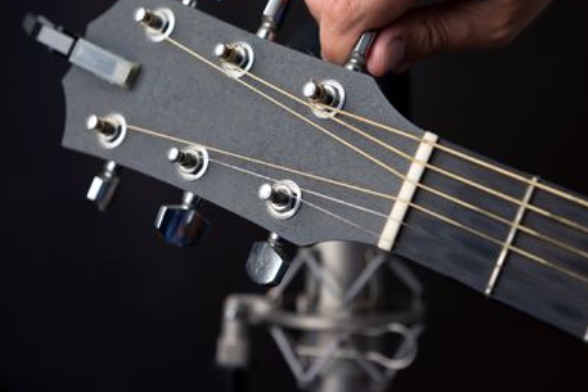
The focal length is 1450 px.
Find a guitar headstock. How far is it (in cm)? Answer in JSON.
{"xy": [230, 118], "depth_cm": 52.6}
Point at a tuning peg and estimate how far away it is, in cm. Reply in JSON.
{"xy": [182, 221], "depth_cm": 51.7}
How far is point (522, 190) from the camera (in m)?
0.496
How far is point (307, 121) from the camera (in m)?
0.516
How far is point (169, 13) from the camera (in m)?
0.537
